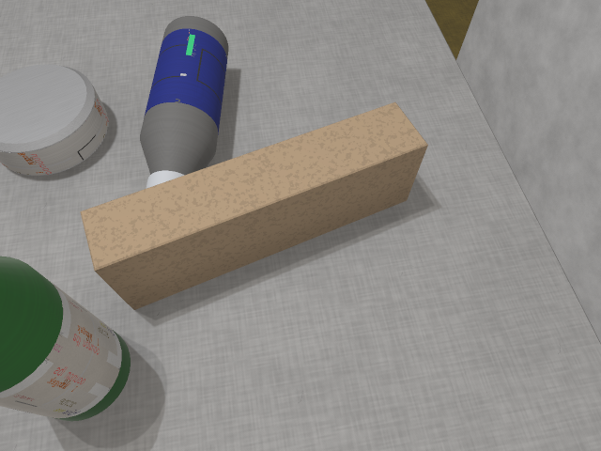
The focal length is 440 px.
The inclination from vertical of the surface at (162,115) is 79 deg.
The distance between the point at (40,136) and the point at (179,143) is 9.9 centimeters.
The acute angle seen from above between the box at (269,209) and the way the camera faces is 66 deg.
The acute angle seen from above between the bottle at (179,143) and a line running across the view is 90 deg.
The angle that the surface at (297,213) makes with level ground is 90 deg.
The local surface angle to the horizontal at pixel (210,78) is 52 deg.
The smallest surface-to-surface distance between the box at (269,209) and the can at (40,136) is 8.7 centimeters.
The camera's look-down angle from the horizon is 60 deg.
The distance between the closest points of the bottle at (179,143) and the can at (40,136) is 3.9 centimeters.
